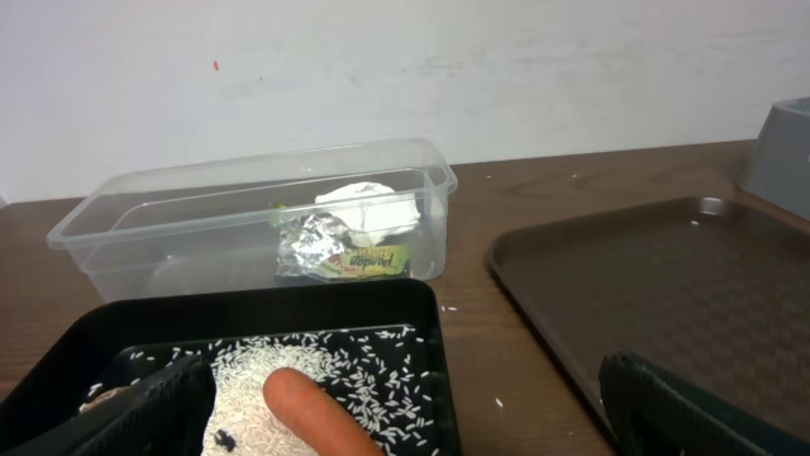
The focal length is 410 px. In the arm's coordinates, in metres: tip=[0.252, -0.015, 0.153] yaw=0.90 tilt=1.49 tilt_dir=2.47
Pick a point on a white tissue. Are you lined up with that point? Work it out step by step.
White tissue: pixel (384, 217)
Where the gripper would land, going straight down: below the picture
Error right in the picture ~ -0.022 m
Error up in the picture ~ 0.226 m
Picture right, in the arm's axes = (cos(yaw), sin(yaw)) = (cos(0.90), sin(0.90)) = (0.622, 0.783)
Picture up, in the arm's axes = (-sin(yaw), cos(yaw)) = (-0.783, 0.622)
Move = error right * picture right + error up * picture up = -0.022 * (0.622, 0.783) + 0.226 * (-0.783, 0.622) = (-0.191, 0.123) m
Target = tip + move = (0.252, -0.015) + (-0.191, 0.123) = (0.061, 0.108) m
Length of the move = sqrt((-0.191)**2 + 0.123**2) = 0.227 m
Lined up (within 0.02 m)? 0.227 >= 0.02, so no
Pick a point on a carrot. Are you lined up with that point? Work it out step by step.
Carrot: pixel (301, 405)
Where the gripper would land, going straight down: below the picture
Error right in the picture ~ -0.066 m
Error up in the picture ~ 0.087 m
Picture right, in the arm's axes = (cos(yaw), sin(yaw)) = (cos(0.90), sin(0.90)) = (0.622, 0.783)
Picture up, in the arm's axes = (-sin(yaw), cos(yaw)) = (-0.783, 0.622)
Move = error right * picture right + error up * picture up = -0.066 * (0.622, 0.783) + 0.087 * (-0.783, 0.622) = (-0.109, 0.002) m
Target = tip + move = (0.252, -0.015) + (-0.109, 0.002) = (0.143, -0.013) m
Length of the move = sqrt((-0.109)**2 + 0.002**2) = 0.109 m
Lined up (within 0.02 m)? 0.109 >= 0.02, so no
